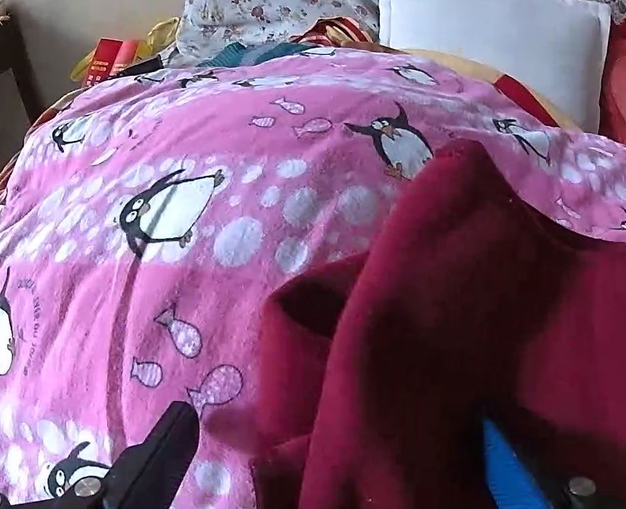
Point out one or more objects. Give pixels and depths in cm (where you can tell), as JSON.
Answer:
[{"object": "pink penguin blanket", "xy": [146, 266], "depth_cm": 15.2}, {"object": "dark red garment", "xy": [554, 355]}]

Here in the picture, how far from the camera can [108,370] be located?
0.13 m

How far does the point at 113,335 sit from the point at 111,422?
0.03m

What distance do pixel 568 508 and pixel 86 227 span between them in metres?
0.22

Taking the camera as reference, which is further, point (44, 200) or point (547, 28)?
point (547, 28)

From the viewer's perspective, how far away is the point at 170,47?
2.529 ft

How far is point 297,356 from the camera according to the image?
104 millimetres

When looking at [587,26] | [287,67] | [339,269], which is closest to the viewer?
[339,269]

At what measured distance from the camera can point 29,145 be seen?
302mm

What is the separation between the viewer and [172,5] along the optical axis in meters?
0.94

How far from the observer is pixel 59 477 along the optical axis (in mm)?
118

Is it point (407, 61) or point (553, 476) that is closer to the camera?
point (553, 476)

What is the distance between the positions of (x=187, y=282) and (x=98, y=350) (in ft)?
0.15

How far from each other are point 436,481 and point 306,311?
0.201ft

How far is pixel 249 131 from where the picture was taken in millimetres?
197

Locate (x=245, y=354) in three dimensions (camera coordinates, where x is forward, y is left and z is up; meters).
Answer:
(0.127, 0.023, -0.034)

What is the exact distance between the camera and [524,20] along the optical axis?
44.5 centimetres

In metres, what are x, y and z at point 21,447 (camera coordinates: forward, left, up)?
(0.127, 0.142, -0.085)
